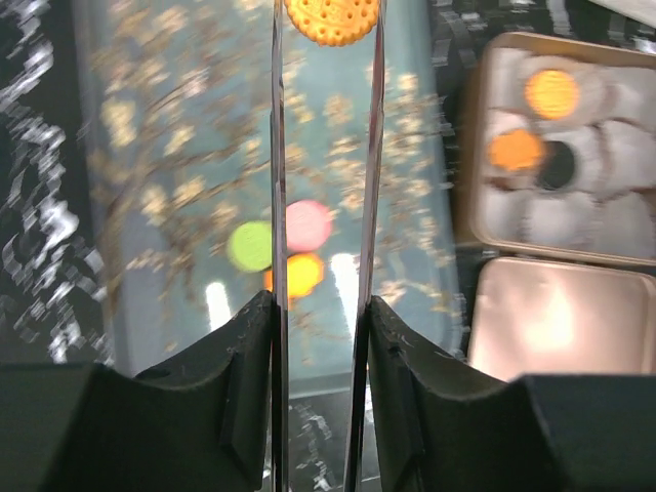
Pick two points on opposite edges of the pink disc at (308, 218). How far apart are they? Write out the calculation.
Real size ≈ 4.6 cm
Edge pixels: (308, 200), (308, 251)
Size in pixels = 251 - 200 = 51 px
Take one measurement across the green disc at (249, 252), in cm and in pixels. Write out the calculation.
Real size ≈ 4.4 cm
Edge pixels: (249, 221), (249, 271)
Size in pixels = 271 - 221 = 50 px
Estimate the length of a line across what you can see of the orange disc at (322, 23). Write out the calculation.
Real size ≈ 3.0 cm
Edge pixels: (292, 23), (375, 23)
Size in pixels = 375 - 292 = 83 px
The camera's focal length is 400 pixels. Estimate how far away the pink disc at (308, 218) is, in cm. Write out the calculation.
Distance from the camera = focal length * real size / size in pixels = 400 * 4.6 / 51 = 36.1 cm
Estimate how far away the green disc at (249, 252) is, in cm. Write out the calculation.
Distance from the camera = focal length * real size / size in pixels = 400 * 4.4 / 50 = 35.2 cm
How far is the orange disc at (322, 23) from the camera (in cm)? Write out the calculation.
Distance from the camera = focal length * real size / size in pixels = 400 * 3.0 / 83 = 14.5 cm
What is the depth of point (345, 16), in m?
0.14
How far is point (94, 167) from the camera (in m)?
0.35
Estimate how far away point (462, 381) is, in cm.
7.0
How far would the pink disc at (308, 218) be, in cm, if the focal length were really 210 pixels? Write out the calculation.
Distance from the camera = focal length * real size / size in pixels = 210 * 4.6 / 51 = 18.9 cm
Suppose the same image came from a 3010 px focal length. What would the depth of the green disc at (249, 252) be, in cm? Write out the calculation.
Distance from the camera = focal length * real size / size in pixels = 3010 * 4.4 / 50 = 264.9 cm
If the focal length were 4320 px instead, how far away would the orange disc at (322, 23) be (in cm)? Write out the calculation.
Distance from the camera = focal length * real size / size in pixels = 4320 * 3.0 / 83 = 156.1 cm
